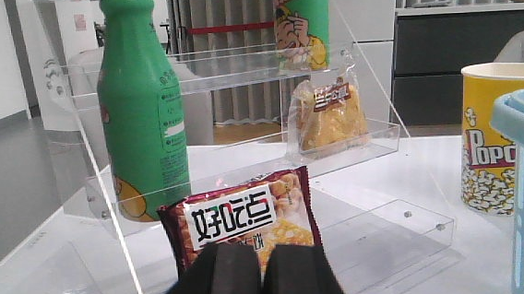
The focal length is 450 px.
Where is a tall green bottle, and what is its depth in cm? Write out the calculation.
Position in the image: (141, 111)
Opposite edges: (99, 102), (180, 86)
Apparent span = sqrt((180 - 99)^2 + (102 - 86)^2) = 83 px
Real span: about 6.5 cm
Depth = focal length * real span / apparent span = 450 * 6.5 / 83 = 35.2 cm
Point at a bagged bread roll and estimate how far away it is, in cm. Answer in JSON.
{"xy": [330, 111], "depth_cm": 48.8}
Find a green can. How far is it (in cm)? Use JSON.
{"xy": [301, 20], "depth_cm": 51.5}
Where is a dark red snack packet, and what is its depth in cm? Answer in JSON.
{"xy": [244, 218], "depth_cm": 37.3}
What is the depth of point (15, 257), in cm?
54.1
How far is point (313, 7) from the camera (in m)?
0.510
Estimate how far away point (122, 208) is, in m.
0.377
